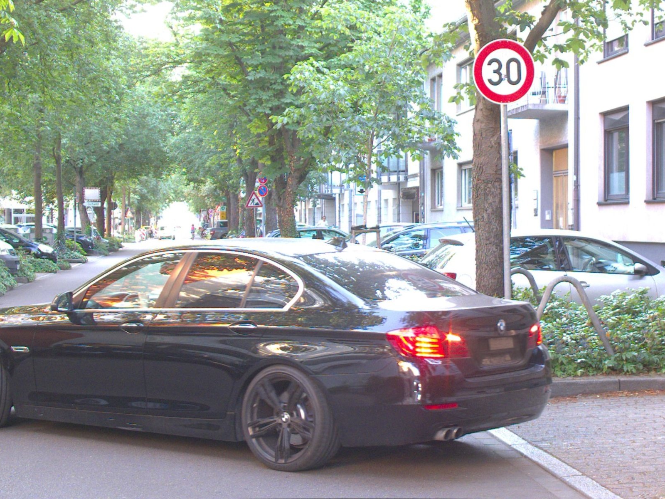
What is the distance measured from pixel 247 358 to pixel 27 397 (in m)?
2.07

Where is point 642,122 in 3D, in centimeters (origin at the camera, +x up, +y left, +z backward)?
(252, -616, -2820)

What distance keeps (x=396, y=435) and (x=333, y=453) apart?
0.49m

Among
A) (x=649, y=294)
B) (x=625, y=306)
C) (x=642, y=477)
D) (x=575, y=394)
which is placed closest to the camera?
(x=642, y=477)

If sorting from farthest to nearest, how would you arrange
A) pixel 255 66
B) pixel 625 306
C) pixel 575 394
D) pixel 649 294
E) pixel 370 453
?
pixel 255 66 → pixel 649 294 → pixel 625 306 → pixel 575 394 → pixel 370 453

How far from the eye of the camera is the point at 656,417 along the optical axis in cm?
1131

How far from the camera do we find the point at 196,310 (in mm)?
10012

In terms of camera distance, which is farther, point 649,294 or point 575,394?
point 649,294

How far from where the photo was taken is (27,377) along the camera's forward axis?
10219 mm

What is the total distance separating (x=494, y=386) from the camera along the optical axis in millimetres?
8668

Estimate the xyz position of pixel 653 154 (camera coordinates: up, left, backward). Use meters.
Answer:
(1.84, -6.25, -27.63)

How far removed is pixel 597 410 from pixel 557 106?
21.7 m

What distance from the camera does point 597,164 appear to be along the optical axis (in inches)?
1237

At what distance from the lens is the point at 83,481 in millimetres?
8505

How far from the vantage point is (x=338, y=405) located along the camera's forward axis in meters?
8.56

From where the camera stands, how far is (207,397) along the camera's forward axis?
906 cm

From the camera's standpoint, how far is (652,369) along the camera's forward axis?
42.0 ft

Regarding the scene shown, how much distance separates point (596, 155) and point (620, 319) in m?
18.5

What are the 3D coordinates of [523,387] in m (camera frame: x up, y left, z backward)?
(-0.86, -1.19, -8.91)

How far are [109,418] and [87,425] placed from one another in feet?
1.32

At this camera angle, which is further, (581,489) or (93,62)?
(93,62)

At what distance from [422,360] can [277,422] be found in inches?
44.9
